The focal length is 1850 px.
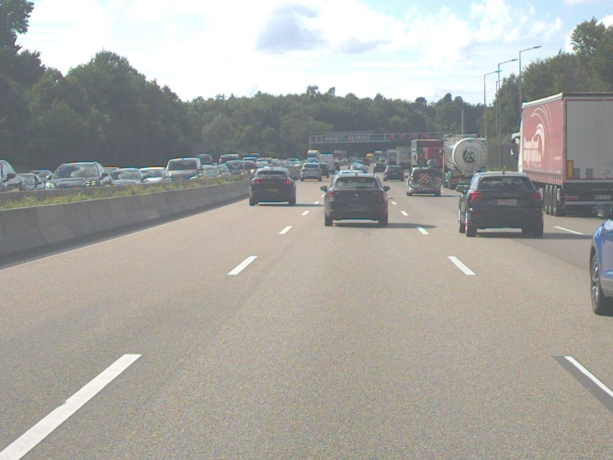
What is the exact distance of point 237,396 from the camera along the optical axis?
1264cm

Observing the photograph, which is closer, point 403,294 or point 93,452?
point 93,452

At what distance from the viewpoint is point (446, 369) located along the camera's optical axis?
14.3m

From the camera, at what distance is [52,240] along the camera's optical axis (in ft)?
115

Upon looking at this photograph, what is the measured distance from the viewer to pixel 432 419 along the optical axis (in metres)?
11.3

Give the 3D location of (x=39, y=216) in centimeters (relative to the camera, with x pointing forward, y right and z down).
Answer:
(3490, -500, -25)

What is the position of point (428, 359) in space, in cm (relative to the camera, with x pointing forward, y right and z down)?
(1510, 100, 105)

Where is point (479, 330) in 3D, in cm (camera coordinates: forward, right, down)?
(1764, 166, 95)

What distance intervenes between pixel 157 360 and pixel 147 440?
439 cm

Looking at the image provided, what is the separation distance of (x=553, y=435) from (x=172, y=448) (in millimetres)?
2255

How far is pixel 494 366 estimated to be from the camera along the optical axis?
47.6ft

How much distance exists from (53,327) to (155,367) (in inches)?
146

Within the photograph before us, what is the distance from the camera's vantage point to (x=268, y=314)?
64.1 ft

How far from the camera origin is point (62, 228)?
37288 millimetres

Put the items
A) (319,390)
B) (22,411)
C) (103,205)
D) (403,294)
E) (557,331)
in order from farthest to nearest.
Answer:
(103,205), (403,294), (557,331), (319,390), (22,411)

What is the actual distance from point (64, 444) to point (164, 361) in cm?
447

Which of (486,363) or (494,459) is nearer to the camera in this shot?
(494,459)

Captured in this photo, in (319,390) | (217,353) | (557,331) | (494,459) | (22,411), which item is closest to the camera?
(494,459)

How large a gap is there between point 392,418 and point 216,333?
236 inches

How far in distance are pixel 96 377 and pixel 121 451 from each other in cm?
366

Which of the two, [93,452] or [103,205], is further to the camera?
[103,205]

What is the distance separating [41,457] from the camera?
32.5 ft

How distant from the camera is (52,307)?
67.2 feet
